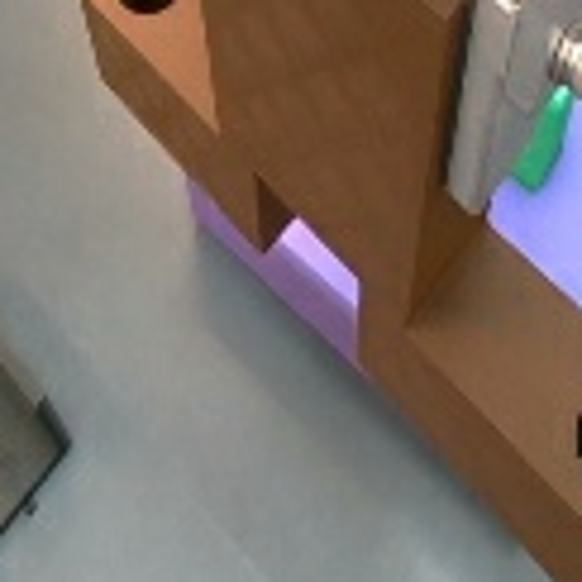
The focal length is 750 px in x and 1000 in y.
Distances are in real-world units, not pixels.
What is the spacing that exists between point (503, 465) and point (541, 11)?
8.0cm

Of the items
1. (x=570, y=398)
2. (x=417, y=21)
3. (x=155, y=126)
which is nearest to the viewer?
(x=417, y=21)

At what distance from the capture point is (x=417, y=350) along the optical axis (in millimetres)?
155

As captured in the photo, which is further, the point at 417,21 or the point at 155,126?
the point at 155,126

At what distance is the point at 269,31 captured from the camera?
5.19 inches

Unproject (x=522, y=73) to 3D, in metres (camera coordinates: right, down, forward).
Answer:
(0.032, -0.023, 0.101)

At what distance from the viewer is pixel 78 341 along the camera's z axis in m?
0.428

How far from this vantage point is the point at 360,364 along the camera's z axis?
0.183 meters

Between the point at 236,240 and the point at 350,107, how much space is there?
30.7 cm

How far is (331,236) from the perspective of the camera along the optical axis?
157 millimetres

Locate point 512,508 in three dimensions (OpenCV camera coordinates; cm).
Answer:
(4.7, 3.4, 16.1)

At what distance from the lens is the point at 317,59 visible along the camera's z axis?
12.5 cm

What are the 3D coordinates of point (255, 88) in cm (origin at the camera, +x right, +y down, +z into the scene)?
(-0.7, -3.1, 14.8)

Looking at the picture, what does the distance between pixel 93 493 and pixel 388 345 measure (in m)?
0.269

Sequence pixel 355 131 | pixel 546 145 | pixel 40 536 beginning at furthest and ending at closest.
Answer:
pixel 40 536
pixel 546 145
pixel 355 131

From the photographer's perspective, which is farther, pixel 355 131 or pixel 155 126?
pixel 155 126

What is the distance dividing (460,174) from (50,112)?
424 millimetres

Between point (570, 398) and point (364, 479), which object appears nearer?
point (570, 398)

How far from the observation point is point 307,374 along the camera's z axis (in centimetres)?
41.3

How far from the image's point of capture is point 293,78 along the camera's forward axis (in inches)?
5.28

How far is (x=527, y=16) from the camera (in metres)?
0.095

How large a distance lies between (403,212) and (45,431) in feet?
1.027

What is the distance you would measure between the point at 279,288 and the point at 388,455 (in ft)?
0.301
